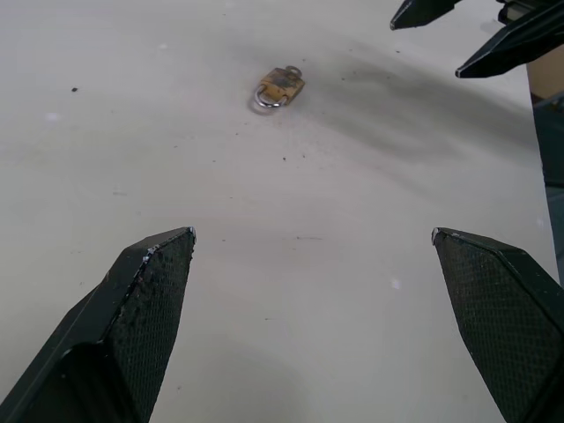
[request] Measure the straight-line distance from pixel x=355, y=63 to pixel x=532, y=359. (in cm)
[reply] 24 cm
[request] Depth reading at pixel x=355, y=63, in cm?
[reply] 26 cm
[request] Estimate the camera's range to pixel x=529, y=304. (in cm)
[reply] 6 cm
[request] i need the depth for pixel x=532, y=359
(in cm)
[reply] 6 cm
